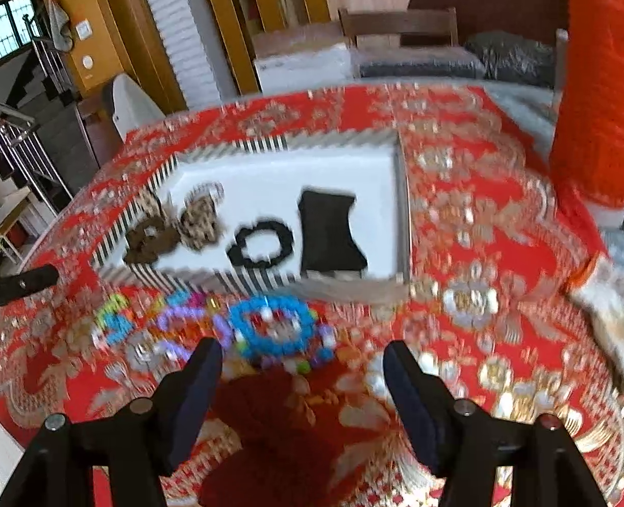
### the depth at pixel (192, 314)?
25.4 cm

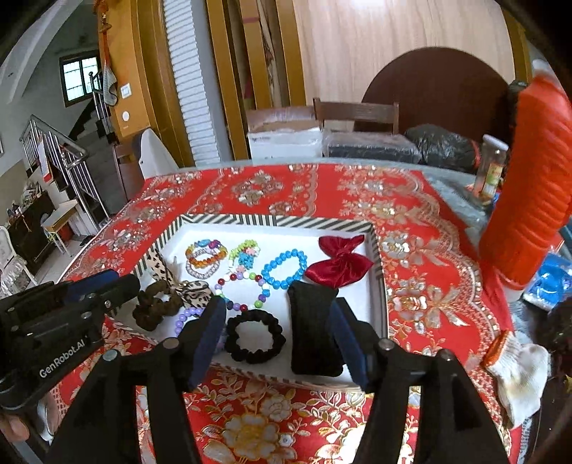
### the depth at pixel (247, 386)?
18.1 cm

